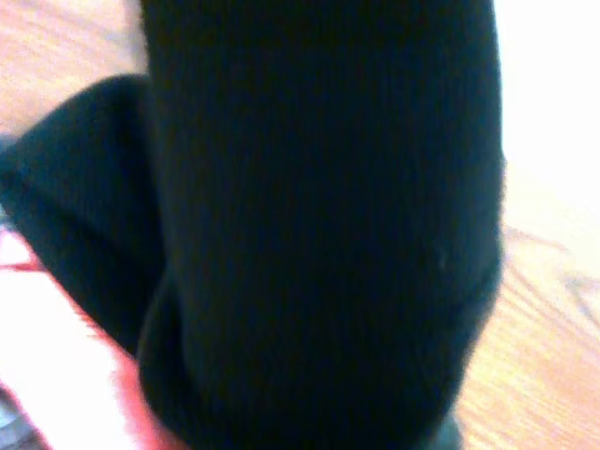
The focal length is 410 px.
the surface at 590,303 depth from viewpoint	438 mm
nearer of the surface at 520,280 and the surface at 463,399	the surface at 463,399
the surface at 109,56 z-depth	312 mm
